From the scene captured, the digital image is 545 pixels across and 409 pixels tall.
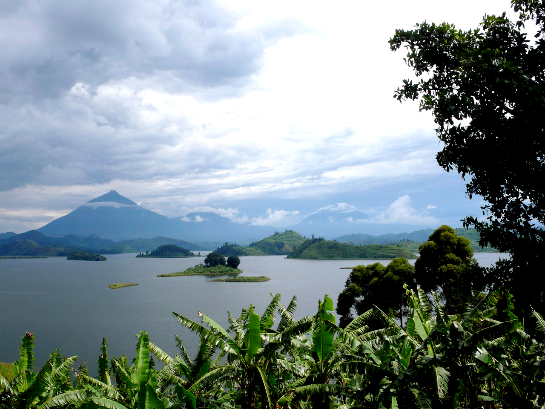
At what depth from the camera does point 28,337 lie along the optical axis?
8.24m

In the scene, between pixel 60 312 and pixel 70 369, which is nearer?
pixel 70 369

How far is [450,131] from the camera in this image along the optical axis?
23.7 ft

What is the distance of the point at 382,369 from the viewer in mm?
6504

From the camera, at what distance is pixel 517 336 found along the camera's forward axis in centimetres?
653

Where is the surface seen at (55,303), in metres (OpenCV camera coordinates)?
(-32.52, 14.75, 53.00)

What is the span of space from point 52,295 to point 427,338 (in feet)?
228

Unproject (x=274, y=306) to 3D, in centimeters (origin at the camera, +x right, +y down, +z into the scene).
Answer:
(5, 243, 843)

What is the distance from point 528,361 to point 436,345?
149 centimetres

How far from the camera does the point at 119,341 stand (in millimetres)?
30156

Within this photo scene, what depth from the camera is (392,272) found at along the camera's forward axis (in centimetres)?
2417

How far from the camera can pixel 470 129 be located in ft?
22.9

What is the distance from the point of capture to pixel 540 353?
19.0 feet

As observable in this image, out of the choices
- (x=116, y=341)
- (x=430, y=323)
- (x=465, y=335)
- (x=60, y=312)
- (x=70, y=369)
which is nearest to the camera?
(x=465, y=335)

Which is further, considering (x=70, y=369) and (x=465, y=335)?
(x=70, y=369)

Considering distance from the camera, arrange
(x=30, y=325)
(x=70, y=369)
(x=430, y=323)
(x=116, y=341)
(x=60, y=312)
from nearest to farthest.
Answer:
(x=430, y=323) → (x=70, y=369) → (x=116, y=341) → (x=30, y=325) → (x=60, y=312)

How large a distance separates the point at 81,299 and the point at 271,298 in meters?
30.3

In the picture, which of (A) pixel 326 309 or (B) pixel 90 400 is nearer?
(B) pixel 90 400

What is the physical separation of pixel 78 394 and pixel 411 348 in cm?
649

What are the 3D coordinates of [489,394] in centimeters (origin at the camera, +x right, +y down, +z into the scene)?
(428, 374, 698)

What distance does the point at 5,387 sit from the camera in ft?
22.6

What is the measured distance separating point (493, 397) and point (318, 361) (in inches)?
124

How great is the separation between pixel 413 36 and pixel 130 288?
73400 mm
